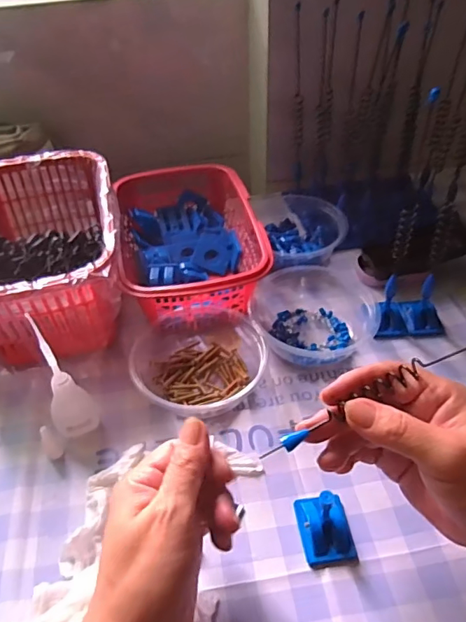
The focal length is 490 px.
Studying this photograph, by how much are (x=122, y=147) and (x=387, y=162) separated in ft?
1.242

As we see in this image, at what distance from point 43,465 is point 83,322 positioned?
0.412ft

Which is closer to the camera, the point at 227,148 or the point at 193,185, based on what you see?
the point at 193,185

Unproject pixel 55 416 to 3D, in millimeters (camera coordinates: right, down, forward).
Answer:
(-143, 85, 394)

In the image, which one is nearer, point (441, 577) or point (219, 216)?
point (441, 577)

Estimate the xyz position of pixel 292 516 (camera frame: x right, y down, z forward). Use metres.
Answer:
(0.043, 0.151, 0.361)

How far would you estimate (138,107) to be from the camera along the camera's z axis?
77.2cm

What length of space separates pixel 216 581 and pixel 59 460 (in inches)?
6.32

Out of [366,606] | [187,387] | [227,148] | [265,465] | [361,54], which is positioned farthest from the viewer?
[227,148]

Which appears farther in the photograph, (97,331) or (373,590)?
(97,331)

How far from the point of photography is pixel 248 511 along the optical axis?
1.193ft

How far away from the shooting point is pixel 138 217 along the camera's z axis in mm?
559

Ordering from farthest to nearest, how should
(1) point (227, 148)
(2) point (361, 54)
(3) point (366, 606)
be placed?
1. (1) point (227, 148)
2. (2) point (361, 54)
3. (3) point (366, 606)

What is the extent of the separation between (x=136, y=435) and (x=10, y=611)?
0.148 m

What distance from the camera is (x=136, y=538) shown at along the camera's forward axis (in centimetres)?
25.2

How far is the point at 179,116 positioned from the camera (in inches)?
30.30

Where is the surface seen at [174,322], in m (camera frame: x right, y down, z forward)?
(-0.057, 0.011, 0.474)

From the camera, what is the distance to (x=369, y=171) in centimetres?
59.8

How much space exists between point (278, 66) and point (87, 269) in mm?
342

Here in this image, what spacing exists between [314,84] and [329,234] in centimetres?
16.7

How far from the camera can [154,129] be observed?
753 millimetres

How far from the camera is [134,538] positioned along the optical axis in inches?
9.91

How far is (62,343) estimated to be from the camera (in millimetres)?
450
